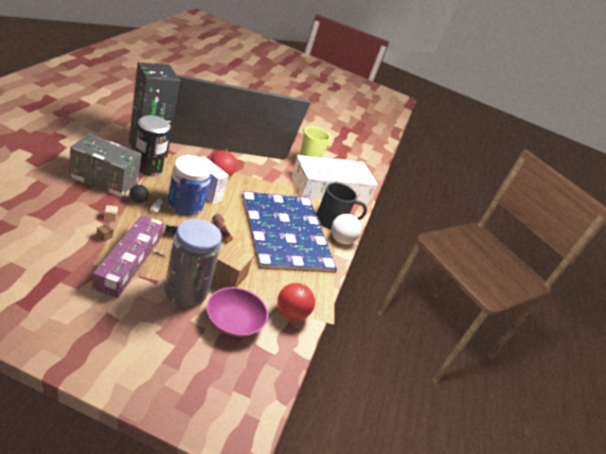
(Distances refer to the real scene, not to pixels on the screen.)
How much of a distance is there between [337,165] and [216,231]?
543mm

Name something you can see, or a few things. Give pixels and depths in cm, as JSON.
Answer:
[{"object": "block", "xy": [232, 266], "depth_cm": 94.5}]

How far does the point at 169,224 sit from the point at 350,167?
1.710 ft

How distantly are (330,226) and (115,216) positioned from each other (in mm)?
470

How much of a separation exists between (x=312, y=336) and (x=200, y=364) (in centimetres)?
21.6

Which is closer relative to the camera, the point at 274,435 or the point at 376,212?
the point at 274,435

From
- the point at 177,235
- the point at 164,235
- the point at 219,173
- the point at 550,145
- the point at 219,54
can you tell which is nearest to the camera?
the point at 177,235

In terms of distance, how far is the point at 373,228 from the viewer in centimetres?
290.6

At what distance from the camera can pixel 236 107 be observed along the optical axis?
1242mm

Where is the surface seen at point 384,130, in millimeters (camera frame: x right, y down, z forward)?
(275, -326, 1757)

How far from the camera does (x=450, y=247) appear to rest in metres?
2.120

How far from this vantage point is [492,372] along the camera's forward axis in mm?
2300

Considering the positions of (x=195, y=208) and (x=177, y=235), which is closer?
(x=177, y=235)

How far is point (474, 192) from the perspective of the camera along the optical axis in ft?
11.885

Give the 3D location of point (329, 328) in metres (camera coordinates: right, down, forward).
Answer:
(0.114, 0.431, 2.217)

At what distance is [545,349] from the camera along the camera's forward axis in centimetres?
252.8

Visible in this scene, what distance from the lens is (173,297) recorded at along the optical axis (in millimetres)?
898

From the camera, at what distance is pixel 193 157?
1.088 metres
